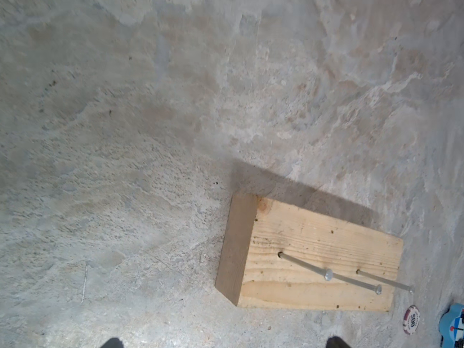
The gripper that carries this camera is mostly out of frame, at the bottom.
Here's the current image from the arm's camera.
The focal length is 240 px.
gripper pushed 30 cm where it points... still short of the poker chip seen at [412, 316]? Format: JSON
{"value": false}
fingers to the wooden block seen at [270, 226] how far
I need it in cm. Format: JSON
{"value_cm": 10}
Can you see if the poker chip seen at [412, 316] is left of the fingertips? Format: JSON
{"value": false}
